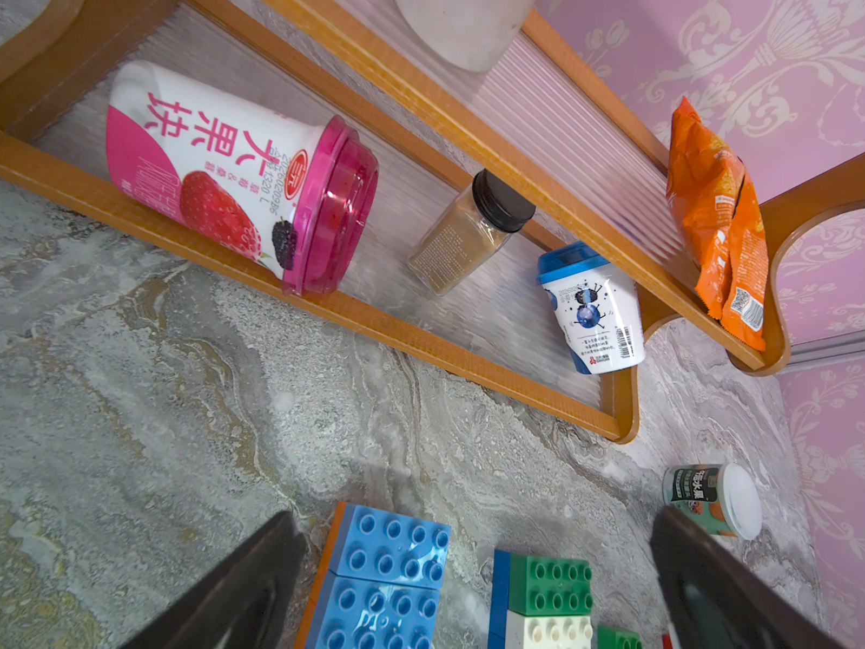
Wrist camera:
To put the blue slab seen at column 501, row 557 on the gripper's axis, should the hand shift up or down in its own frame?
down
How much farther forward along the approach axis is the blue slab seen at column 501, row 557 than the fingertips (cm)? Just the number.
10.6
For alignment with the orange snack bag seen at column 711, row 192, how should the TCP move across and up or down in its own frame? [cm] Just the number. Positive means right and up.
+15.2, +4.9
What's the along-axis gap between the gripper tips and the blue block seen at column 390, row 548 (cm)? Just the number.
6.7
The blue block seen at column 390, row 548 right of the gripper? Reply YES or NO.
NO
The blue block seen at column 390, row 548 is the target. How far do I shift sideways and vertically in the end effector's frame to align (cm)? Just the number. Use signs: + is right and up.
-5.0, -11.3
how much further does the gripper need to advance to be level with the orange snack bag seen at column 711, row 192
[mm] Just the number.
185
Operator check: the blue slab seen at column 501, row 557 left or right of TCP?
right
